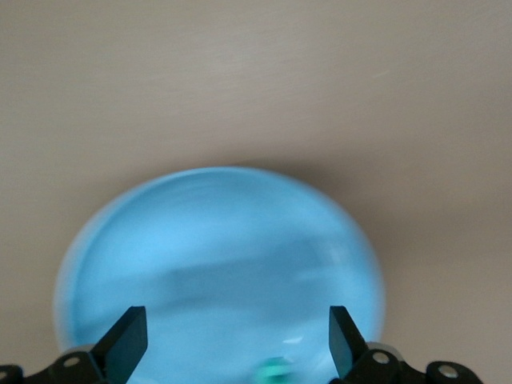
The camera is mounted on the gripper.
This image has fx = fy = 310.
how far forward must the claw go to be level with the blue plate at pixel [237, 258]
No need to be exact. Answer in a sentence.
Along where the gripper points, the separation between its tips and the blue plate is 5 centimetres.
How should the TCP move vertically in its camera image, up or down, to point straight at the blue plate? Answer in a sentence.
Seen from the hand camera, aiming at the blue plate calls for a shift up.
